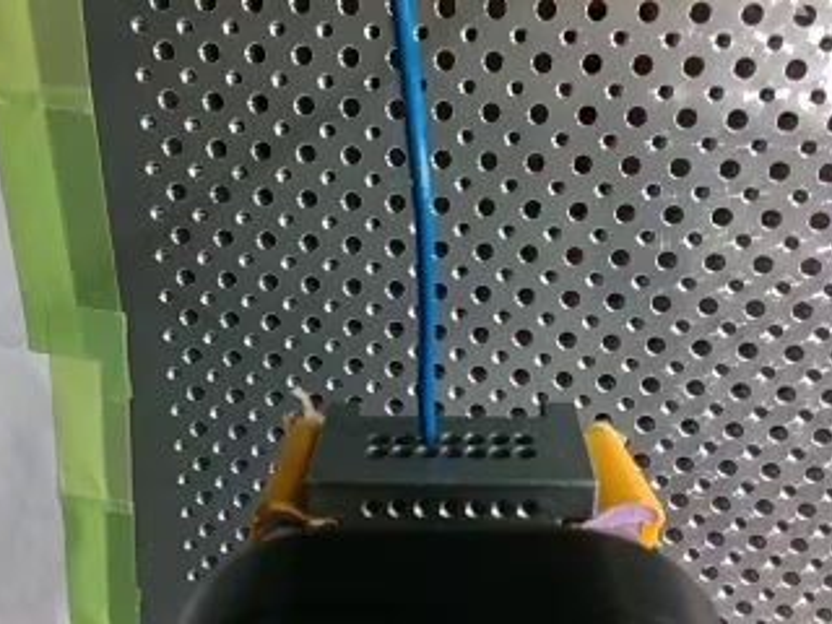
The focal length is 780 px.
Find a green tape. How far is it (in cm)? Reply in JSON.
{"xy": [32, 50], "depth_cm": 34.1}
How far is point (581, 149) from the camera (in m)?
0.332
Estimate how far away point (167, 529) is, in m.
0.422
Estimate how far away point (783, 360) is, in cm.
35.5
